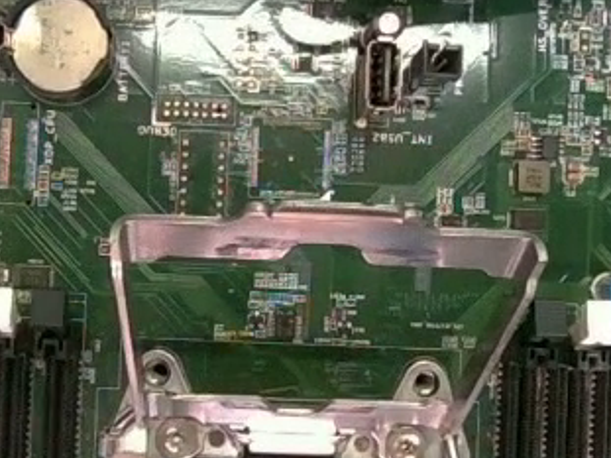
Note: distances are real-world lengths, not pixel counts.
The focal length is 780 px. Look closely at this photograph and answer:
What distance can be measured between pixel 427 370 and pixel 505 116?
0.057 m

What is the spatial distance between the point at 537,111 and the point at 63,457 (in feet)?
0.406

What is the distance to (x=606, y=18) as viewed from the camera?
0.576 feet

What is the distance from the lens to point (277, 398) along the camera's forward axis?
16.0cm

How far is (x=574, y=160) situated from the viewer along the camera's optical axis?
0.172 meters

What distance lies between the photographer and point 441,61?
0.536 feet

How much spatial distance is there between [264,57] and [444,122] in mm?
41

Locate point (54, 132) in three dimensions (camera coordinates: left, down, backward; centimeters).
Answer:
(5.3, -2.0, -16.2)

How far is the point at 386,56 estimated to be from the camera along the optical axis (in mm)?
156

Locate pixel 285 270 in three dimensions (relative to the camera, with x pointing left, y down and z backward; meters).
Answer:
(0.004, 0.009, -0.165)

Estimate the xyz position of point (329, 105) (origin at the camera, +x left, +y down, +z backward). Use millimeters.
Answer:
(-5, -26, -168)

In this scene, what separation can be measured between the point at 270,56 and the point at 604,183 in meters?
0.077

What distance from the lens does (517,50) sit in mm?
173

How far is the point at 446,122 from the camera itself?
170 mm

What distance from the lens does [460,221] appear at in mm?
170

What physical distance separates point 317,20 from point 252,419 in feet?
0.279

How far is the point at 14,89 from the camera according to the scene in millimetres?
162
